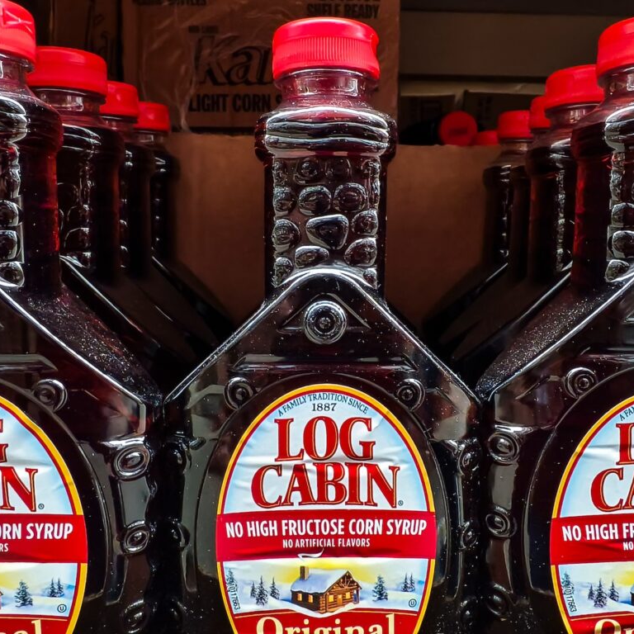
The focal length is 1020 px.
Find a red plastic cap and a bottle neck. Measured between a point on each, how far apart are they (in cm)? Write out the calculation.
Red plastic cap: at (325, 45), depth ~ 35.5 cm
Bottle neck: at (326, 177), depth ~ 36.7 cm
Difference in the image plane ~ 4.4 cm
Depth difference = 36.7 - 35.5 = 1.2 cm
Straight-line distance = sqrt(difference in the image plane**2 + depth difference**2) = sqrt(4.4**2 + 1.2**2) = 4.6 cm
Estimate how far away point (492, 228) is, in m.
0.518
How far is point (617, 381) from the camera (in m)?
0.362
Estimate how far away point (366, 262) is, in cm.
37.2
